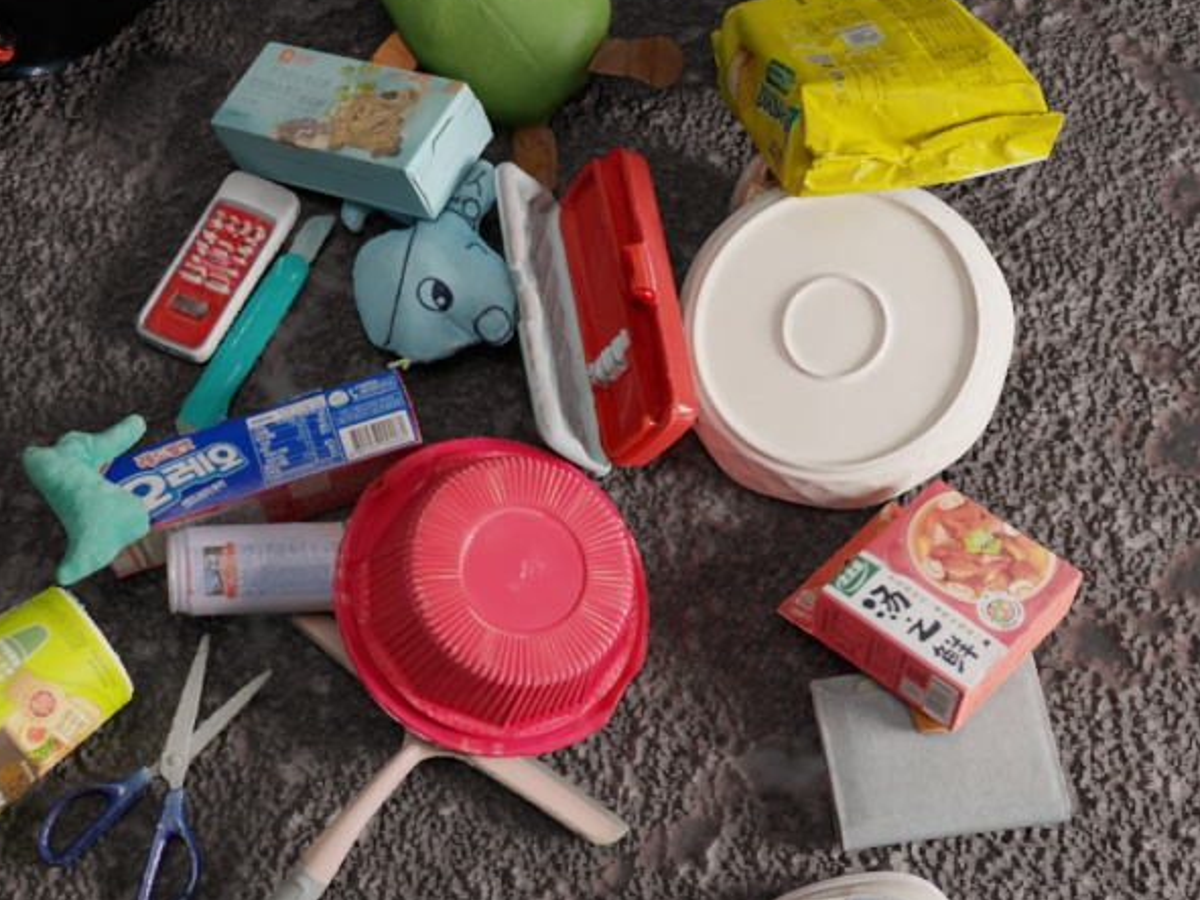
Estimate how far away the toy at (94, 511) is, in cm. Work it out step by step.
Endpoints: (69, 432), (107, 565)
Physical size ≈ 8.1 cm
Size in the image = √((107 - 69)² + (565 - 432)²) = 138 px
Focal length ≈ 1860 px
Distance from the camera = focal length × physical size / size in the image = 1860 × 8.1 / 138 = 109.2 cm
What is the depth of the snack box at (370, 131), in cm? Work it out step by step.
Endpoints: (221, 104), (478, 159)
Physical size ≈ 16.9 cm
Size in the image = √((478 - 221)² + (159 - 104)²) = 263 px
Distance from the camera = focal length × physical size / size in the image = 1860 × 16.9 / 263 = 119.5 cm
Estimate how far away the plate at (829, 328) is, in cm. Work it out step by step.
Endpoints: (688, 346), (1014, 346)
Physical size ≈ 19.5 cm
Size in the image = 1014 - 688 = 326 px
Distance from the camera = focal length × physical size / size in the image = 1860 × 19.5 / 326 = 111.3 cm
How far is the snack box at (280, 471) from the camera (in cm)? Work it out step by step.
Endpoints: (109, 480), (405, 384)
Physical size ≈ 18.9 cm
Size in the image = √((405 - 109)² + (480 - 384)²) = 311 px
Distance from the camera = focal length × physical size / size in the image = 1860 × 18.9 / 311 = 113.0 cm
